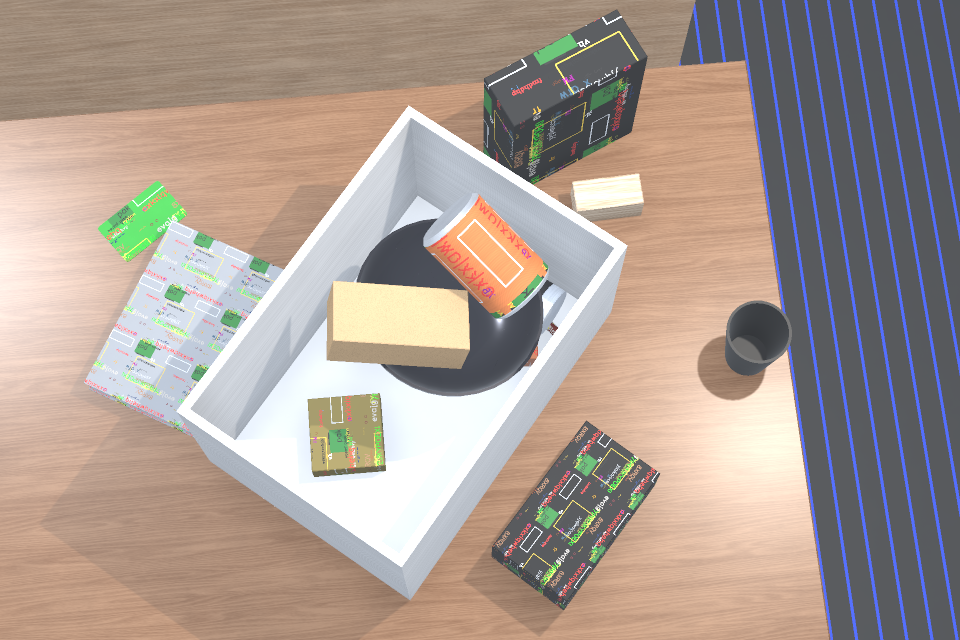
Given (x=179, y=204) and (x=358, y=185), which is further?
(x=179, y=204)

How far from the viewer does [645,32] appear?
246.3cm

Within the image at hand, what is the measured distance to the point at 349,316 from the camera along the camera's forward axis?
169.9cm

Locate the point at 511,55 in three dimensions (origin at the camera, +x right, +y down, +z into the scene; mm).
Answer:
(45, -375, 2496)

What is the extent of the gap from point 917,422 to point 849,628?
1.149 feet

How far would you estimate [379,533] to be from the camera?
72.62 inches

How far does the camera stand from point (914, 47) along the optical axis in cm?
299.7

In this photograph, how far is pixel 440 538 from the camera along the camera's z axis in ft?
5.74

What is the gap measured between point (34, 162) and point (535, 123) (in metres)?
0.58

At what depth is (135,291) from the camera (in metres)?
1.90

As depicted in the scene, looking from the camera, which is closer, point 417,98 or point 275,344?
point 275,344

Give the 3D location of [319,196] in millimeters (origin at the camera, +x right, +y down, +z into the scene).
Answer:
(-179, -137, 1957)

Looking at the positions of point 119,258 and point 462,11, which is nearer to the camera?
point 119,258

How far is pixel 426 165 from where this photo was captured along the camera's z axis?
6.056 ft

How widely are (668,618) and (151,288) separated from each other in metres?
0.65

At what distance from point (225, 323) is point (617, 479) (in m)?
0.45

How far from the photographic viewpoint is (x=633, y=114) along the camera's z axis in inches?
75.93
